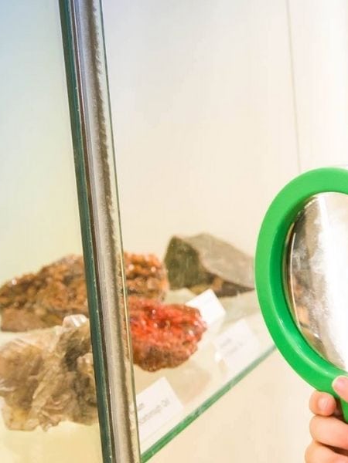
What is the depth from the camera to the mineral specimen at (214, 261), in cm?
94.3
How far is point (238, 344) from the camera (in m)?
0.940
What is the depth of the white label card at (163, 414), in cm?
73.8
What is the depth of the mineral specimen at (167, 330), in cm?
84.1
